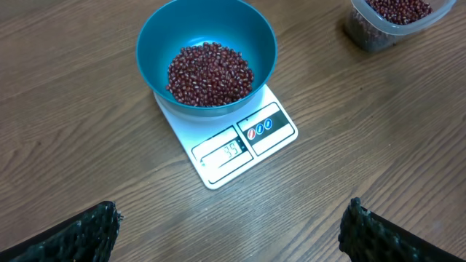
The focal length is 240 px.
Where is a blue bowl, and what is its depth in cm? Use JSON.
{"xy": [190, 22], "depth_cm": 33.3}
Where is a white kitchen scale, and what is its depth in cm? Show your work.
Location: (228, 141)
Endpoints: (181, 143), (271, 91)
Size in pixels = √((271 − 181)² + (143 − 91)²) = 104 px
Physical size ≈ 15.0 cm
Depth = focal length × physical size / size in pixels = 240 × 15.0 / 104 = 34.6 cm
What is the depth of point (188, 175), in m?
0.329
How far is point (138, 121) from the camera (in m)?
0.354
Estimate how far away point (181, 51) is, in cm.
34.6
